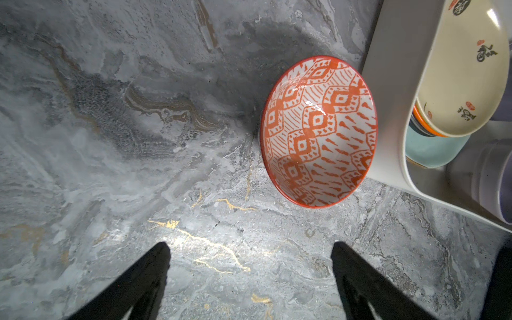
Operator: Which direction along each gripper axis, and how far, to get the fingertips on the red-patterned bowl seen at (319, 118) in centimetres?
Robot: right 7.4 / up 3.0 / forward 12.5
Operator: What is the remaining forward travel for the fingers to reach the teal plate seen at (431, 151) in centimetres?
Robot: 15.2
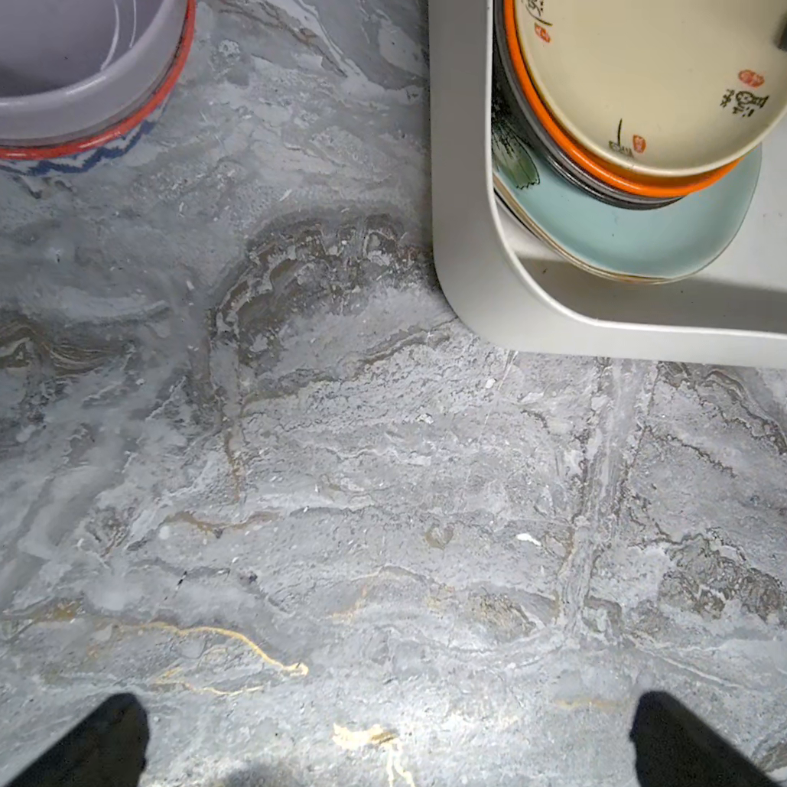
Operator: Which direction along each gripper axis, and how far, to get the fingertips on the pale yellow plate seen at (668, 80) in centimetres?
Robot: right 14.1 / up 11.8 / forward 24.2
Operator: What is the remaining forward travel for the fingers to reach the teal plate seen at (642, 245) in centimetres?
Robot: 22.5
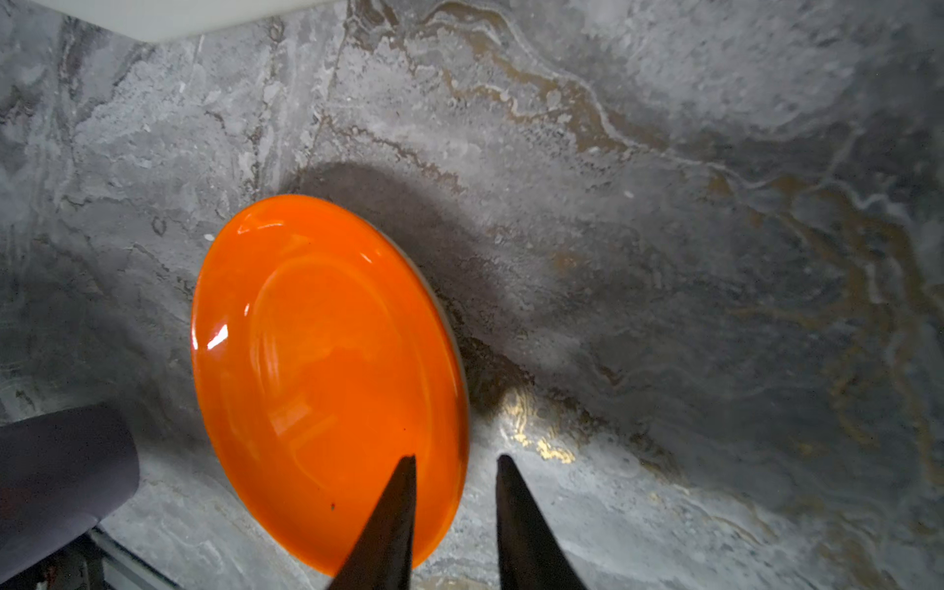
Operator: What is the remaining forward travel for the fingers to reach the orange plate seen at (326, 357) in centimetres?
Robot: 6.0
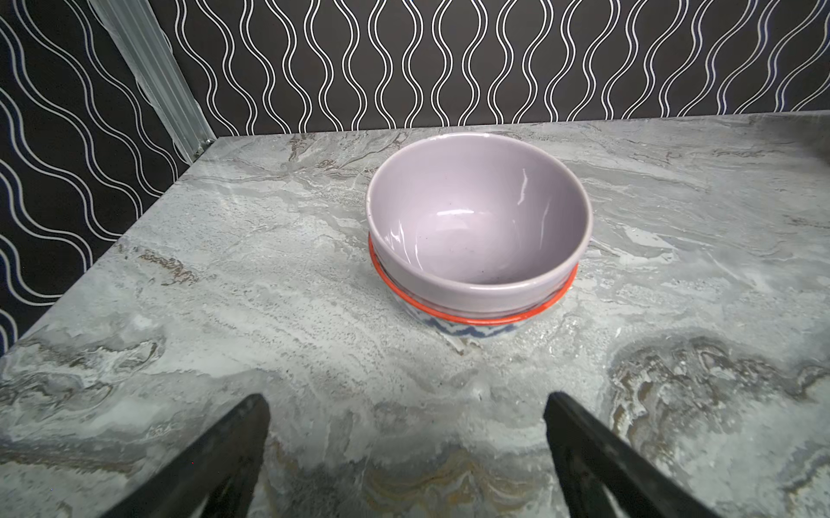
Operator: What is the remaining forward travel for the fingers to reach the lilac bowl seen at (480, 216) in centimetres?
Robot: 12.7
